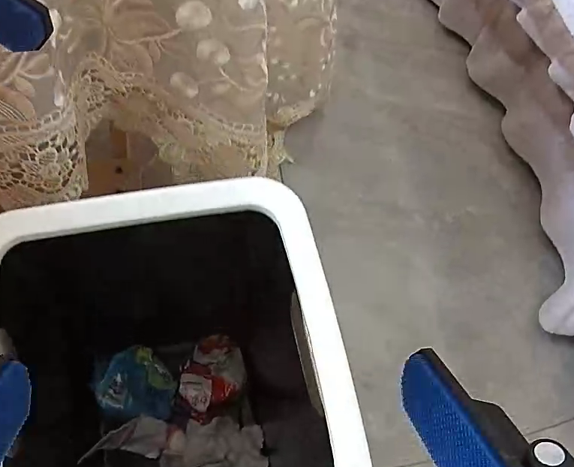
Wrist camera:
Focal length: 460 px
What's the depth of the spot at pixel 530,323 in this frame? Measure in inches. Number only.
Answer: 23.4
What is the distance between the camera and the spot at pixel 557,50? Measure in inches. Number only.
Answer: 21.3
Judging by depth only, is the spot at pixel 561,11 nearer to the viewer than the spot at pixel 232,395?
Answer: No
Compare the spot at pixel 195,147 with the spot at pixel 40,447: which one is closer to the camera?
Answer: spot at pixel 40,447
Tell me the distance from the camera to the spot at pixel 166,143. Measure in inches. Number only.
Answer: 15.9
